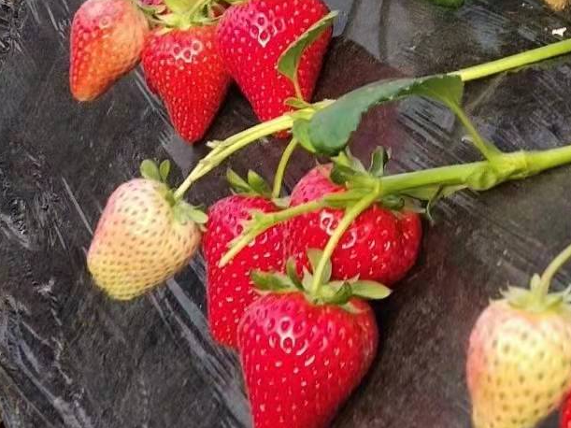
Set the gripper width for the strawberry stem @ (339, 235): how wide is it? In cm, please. approx. 0.3 centimetres
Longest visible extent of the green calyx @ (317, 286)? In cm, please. approx. 4.1 centimetres
